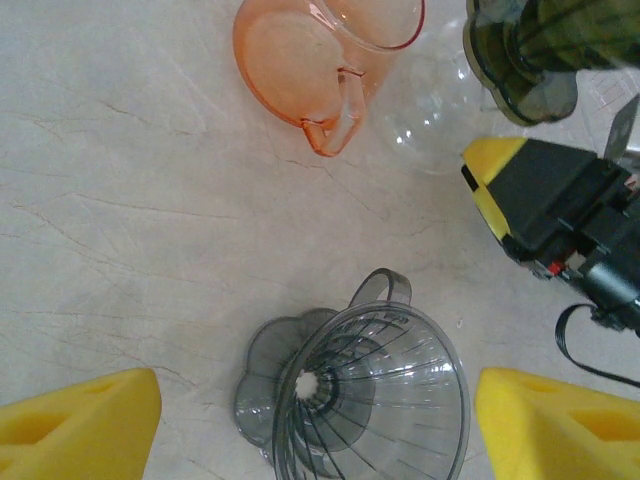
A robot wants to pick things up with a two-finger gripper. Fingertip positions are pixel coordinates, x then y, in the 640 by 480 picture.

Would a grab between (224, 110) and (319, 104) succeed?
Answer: No

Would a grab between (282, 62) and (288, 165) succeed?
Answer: No

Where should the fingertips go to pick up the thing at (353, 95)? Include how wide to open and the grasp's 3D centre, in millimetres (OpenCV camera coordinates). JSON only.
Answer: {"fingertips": [[280, 68], [375, 166]], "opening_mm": 80, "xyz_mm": [9, -72, 231]}

